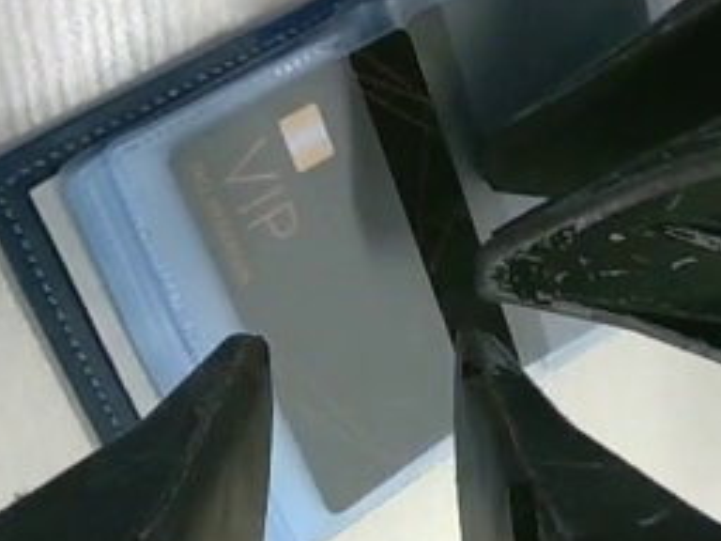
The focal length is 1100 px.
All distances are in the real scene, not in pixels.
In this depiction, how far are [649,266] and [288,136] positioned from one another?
71 mm

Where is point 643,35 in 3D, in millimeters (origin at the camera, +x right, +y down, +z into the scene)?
(54, -45, 208)

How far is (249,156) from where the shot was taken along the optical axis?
0.21 m

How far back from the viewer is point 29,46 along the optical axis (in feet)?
0.60

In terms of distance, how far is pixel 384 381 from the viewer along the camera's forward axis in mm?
233

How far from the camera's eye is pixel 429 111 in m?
0.22

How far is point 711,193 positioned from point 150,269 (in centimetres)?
9.9

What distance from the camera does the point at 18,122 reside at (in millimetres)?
185

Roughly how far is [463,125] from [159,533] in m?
0.16

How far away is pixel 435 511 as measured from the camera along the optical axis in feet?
0.86

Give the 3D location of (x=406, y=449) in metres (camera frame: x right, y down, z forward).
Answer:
(0.010, 0.038, 0.241)

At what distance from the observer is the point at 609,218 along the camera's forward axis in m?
0.18

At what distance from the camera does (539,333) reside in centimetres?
25.1

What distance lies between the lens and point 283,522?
0.23 meters

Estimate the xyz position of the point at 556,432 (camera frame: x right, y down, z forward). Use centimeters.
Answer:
(1.9, 1.5, 10.7)

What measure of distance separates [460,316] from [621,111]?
56 millimetres

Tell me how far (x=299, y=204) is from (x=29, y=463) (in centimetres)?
6.9
